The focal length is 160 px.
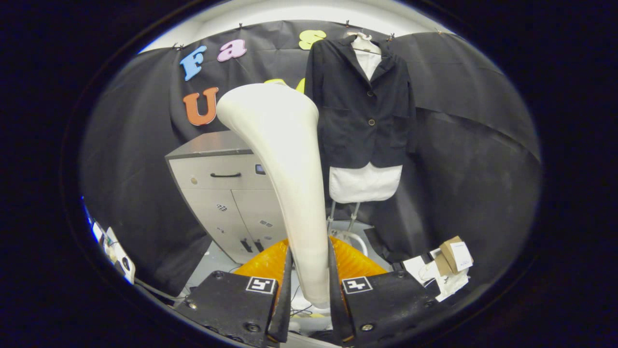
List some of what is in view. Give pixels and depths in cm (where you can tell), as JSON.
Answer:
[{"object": "dark jacket", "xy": [364, 109], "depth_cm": 48.4}, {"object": "hanger", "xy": [360, 36]}, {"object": "stand", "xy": [355, 213], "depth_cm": 86.3}, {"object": "garment steamer", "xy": [285, 169]}, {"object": "grey cabinet", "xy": [222, 193], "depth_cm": 50.4}, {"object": "white shirt", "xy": [365, 183], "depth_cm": 60.7}]

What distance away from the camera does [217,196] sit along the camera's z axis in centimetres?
50.7

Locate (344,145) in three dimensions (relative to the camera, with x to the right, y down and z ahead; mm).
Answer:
(110, -126, 536)

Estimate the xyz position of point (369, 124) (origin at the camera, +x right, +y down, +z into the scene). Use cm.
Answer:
(20.2, -21.5, 51.1)

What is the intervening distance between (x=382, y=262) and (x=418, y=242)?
374mm

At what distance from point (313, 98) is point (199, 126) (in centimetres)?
90.2

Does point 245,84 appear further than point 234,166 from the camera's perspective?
Yes

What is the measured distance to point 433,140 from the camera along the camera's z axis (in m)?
0.638

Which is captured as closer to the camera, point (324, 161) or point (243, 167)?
point (243, 167)

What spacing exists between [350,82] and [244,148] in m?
0.436

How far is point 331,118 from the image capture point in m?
0.492

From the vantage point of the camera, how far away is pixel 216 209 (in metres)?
0.541

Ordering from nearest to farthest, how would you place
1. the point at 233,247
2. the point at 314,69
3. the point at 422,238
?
1. the point at 314,69
2. the point at 233,247
3. the point at 422,238

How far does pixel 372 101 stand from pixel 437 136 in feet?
1.553

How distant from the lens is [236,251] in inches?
28.69

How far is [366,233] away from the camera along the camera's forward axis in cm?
130.0

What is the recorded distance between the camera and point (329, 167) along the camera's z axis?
0.583 m

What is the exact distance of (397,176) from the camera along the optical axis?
1.972 ft
